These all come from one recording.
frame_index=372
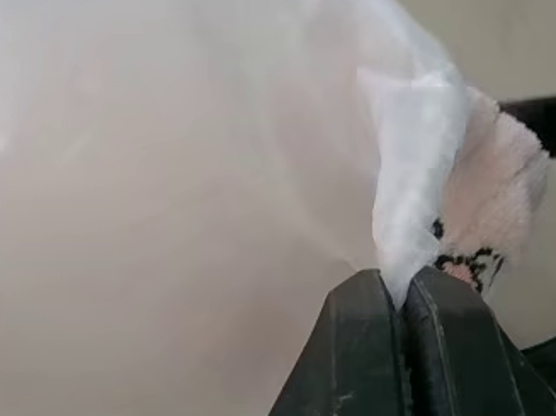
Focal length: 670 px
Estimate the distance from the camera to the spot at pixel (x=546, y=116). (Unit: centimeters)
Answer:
20.3
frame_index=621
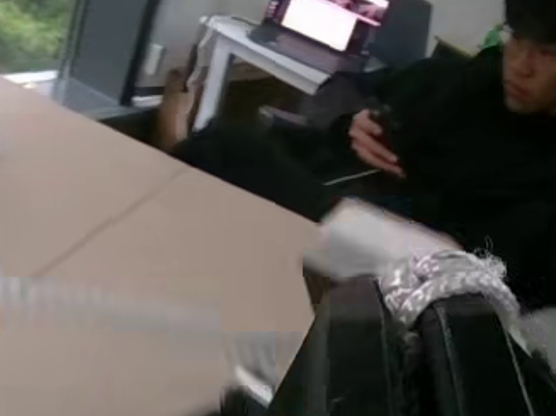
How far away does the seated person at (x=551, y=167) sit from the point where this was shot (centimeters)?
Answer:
90.5
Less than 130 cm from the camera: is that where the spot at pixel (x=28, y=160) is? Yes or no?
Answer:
yes
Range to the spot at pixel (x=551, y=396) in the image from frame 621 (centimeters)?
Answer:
6.4
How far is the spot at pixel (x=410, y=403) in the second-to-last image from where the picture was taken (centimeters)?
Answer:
6.4
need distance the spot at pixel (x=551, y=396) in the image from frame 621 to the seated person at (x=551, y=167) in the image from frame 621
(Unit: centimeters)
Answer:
91.5
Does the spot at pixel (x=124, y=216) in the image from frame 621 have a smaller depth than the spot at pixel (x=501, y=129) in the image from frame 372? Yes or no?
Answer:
no
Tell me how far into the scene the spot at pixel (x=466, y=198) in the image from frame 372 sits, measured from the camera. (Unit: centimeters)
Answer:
13.0
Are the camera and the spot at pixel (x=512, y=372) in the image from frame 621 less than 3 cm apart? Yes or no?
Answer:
no
